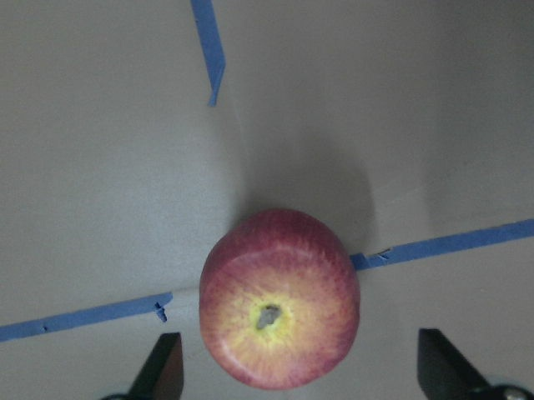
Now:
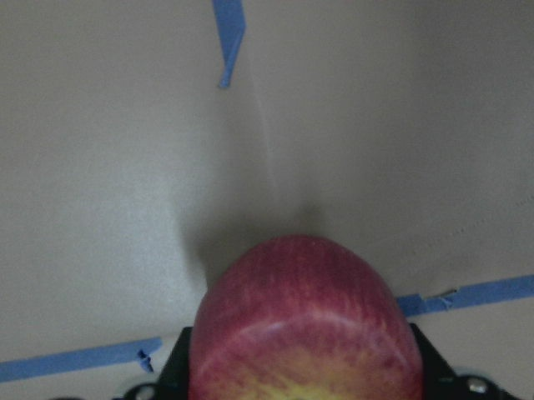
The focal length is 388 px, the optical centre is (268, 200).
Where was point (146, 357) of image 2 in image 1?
[161, 307]
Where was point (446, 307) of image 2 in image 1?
[383, 262]
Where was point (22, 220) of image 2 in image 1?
[68, 206]
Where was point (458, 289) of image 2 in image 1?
[391, 248]
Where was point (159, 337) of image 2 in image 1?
[170, 292]
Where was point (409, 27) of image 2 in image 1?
[341, 59]
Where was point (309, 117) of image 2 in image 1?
[273, 125]
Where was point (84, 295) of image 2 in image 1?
[114, 261]
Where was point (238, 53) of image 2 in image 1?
[221, 81]
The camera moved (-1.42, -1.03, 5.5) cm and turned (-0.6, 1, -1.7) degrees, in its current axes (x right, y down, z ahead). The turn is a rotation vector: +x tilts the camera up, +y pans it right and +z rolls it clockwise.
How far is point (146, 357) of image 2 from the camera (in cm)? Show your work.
Same point in image 1: (161, 307)
Lens distortion: small
Without the rotation = (161, 307) rotated by (0.6, -1, 1.7) degrees = (151, 300)
Parallax in y = 300 - 357 = -57 px
Pixels from centre = 300 - 200 = 100 px
Depth = (focal length * move down - pixels from centre * move ahead) / parallax = (388 * (-1.03) - 100 * 5.5) / (-57) = (-399.64 - 550) / (-57) = -949.64 / (-57) = 16.7 cm
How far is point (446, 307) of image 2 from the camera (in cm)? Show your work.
Same point in image 1: (383, 262)
Lens distortion: small
Without the rotation = (383, 262) rotated by (0.6, -1, 1.7) degrees = (374, 261)
Parallax in x = 374 - 446 = -72 px
Pixels from centre = 374 - 268 = 106 px
Depth = (focal length * move right - pixels from centre * move ahead) / parallax = (388 * (-1.42) - 106 * 5.5) / (-72) = (-550.96 - 583) / (-72) = -1133.96 / (-72) = 15.7 cm
